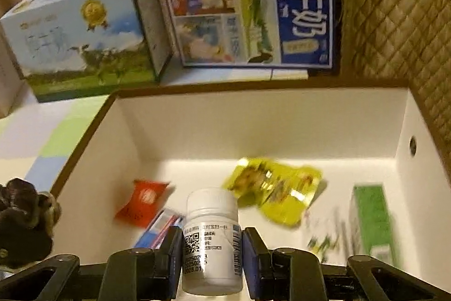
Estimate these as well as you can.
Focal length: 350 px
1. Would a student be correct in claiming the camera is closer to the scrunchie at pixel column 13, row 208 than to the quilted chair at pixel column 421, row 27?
Yes
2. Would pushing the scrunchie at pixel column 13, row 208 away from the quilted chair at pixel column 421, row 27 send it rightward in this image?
No
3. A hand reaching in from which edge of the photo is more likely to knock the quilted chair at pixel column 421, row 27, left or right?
Right
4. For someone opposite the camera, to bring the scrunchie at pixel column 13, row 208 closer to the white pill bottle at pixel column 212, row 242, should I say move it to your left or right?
Left
